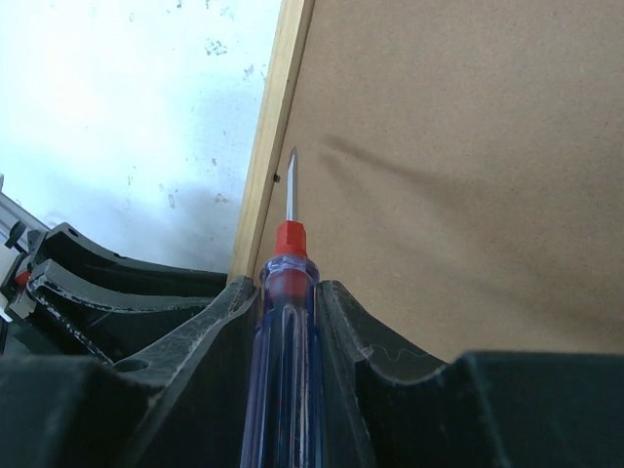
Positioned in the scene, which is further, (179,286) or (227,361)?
(179,286)

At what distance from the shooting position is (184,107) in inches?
11.91

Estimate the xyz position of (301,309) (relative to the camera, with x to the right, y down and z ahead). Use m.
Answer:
(-0.003, 0.023, 0.128)

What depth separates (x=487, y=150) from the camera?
181 millimetres

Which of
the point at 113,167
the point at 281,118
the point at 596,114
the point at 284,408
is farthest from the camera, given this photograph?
the point at 113,167

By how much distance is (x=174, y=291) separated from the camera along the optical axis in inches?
11.01

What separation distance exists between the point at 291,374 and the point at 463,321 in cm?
12.0

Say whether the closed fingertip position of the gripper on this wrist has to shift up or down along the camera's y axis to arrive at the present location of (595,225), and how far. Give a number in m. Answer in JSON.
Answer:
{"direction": "up", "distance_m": 0.021}

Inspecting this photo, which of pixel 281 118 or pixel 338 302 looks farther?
pixel 281 118

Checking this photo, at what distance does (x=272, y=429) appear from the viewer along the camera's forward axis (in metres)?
0.098

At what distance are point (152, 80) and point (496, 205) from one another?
265 millimetres

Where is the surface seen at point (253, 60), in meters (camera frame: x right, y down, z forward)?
(-0.036, -0.105, 0.255)

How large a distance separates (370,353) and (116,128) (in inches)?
14.02

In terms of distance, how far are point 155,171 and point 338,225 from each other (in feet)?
0.599

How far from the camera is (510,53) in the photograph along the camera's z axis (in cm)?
16.8

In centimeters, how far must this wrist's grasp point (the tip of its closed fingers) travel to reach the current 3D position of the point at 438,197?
9.0

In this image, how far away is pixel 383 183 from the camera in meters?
0.213

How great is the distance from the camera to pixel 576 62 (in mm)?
156

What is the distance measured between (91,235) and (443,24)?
0.394m

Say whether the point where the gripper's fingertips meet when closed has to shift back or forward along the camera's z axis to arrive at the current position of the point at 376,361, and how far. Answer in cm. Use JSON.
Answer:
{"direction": "back", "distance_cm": 7.3}

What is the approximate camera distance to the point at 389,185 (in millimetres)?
211

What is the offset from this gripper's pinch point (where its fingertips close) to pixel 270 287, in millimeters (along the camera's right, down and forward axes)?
(-4, -1, -14)

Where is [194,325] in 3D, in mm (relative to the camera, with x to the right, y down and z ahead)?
(-27, 21, 95)

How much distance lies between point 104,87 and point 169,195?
0.402 ft

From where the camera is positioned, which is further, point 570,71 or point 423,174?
point 423,174

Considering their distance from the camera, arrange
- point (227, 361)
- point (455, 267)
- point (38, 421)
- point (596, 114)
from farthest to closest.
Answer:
1. point (455, 267)
2. point (596, 114)
3. point (227, 361)
4. point (38, 421)

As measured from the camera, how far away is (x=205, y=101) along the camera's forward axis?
0.288 metres
